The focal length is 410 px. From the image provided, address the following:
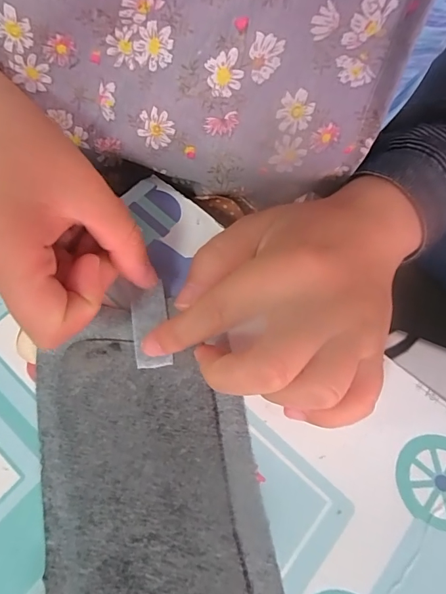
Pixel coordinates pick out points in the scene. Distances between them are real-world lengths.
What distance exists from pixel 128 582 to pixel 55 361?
10.1 cm

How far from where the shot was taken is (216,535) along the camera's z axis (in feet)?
0.60

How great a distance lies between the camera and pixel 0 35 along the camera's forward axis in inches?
7.08

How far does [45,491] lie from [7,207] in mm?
126

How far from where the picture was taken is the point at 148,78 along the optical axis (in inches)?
8.06

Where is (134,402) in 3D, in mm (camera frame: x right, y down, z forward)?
(-44, 51, 200)

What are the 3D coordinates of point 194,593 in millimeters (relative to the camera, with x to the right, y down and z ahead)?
(-13, 121, 174)

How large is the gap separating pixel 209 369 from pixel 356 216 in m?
0.11

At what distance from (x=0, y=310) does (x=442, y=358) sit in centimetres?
23.5

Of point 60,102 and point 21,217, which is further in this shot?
point 60,102

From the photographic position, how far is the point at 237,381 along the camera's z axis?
0.17 metres

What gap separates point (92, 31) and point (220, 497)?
0.727 ft

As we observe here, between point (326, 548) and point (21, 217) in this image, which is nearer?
point (21, 217)

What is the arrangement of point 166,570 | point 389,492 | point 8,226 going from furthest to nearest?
point 389,492
point 166,570
point 8,226

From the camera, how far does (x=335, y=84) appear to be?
0.20 metres

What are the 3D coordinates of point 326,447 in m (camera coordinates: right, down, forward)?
(0.048, 0.072, 0.205)

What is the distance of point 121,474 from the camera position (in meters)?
0.19

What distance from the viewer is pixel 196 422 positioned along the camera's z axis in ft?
0.66

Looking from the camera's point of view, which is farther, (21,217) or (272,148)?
(272,148)

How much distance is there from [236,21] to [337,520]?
0.23 m

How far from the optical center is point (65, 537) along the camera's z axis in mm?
178

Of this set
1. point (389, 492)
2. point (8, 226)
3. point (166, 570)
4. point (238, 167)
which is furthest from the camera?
point (238, 167)

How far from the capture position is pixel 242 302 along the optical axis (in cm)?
18.1
